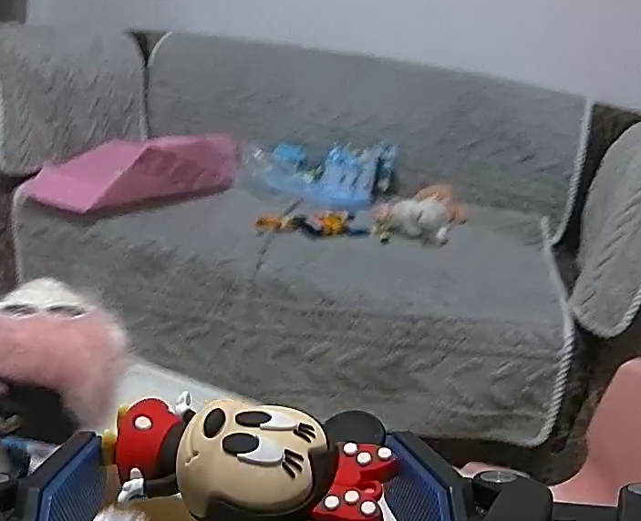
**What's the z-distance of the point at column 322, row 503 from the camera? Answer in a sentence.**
In camera coordinates, the point at column 322, row 503 has a depth of 0.12 m.

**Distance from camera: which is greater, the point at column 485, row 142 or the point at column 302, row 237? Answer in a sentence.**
When the point at column 485, row 142 and the point at column 302, row 237 are compared by camera distance, the farther is the point at column 485, row 142.

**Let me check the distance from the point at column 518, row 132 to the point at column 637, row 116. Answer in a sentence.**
The segment joining the point at column 518, row 132 and the point at column 637, row 116 has a length of 0.31 m.

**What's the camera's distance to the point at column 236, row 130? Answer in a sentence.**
The camera sees the point at column 236, row 130 at a depth of 1.72 m.

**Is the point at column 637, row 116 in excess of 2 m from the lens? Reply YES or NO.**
NO

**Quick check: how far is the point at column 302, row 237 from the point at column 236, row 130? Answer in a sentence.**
The 3D distance between the point at column 302, row 237 and the point at column 236, row 130 comes to 0.54 m.

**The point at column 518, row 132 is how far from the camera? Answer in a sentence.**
The camera sees the point at column 518, row 132 at a depth of 1.55 m.

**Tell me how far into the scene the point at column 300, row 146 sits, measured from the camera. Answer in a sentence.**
The point at column 300, row 146 lies at roughly 1.67 m from the camera.

